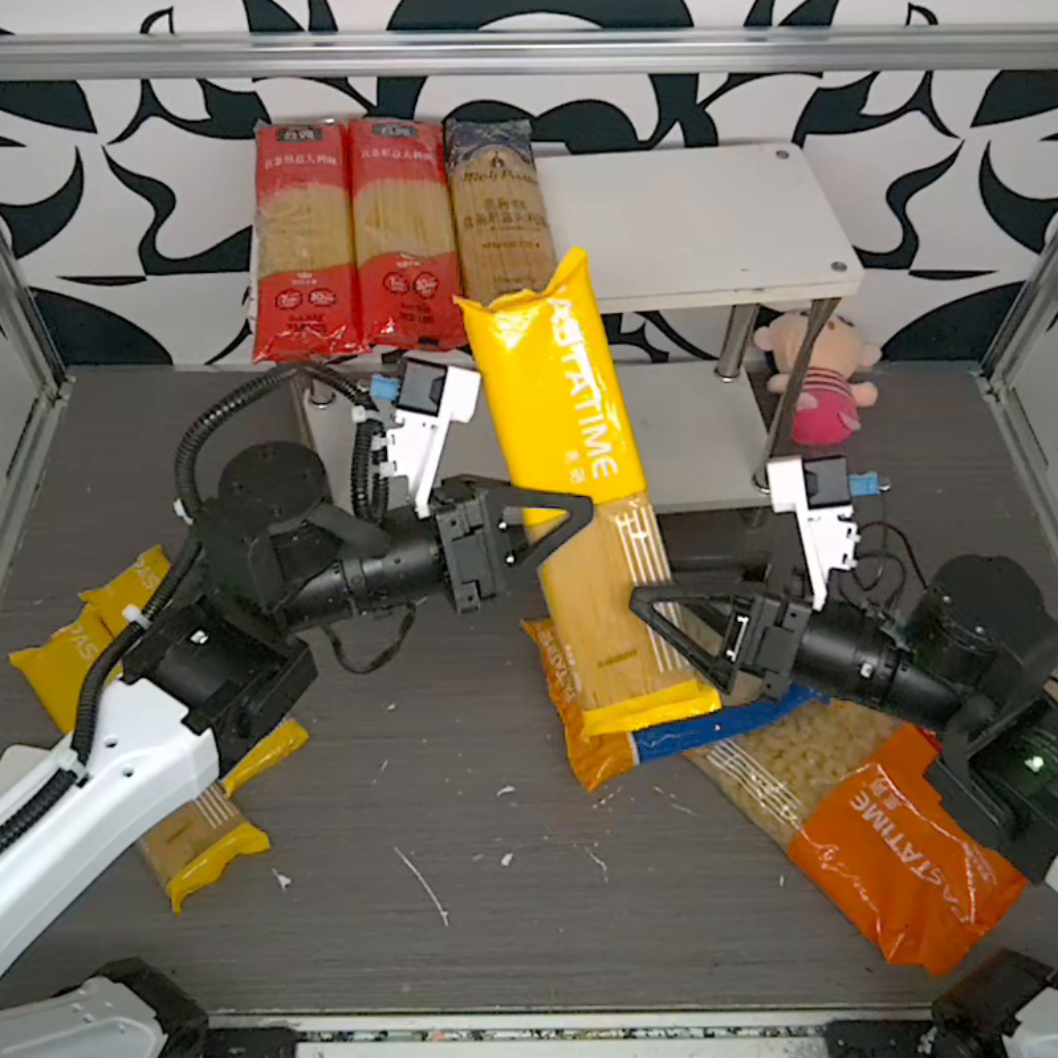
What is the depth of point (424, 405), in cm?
58.5
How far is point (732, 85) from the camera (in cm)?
100.9
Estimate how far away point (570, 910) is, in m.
0.846
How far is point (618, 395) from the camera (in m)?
0.615
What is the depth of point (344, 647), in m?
0.629
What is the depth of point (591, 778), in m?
0.870
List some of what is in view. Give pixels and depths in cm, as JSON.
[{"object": "pink plush pig toy", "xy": [838, 390], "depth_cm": 114.7}]
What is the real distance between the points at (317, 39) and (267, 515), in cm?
62.9
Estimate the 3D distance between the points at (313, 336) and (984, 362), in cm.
94.8
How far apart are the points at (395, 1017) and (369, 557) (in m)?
0.441
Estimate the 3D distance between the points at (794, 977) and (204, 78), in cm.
97.5
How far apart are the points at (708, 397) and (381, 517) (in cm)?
65.3
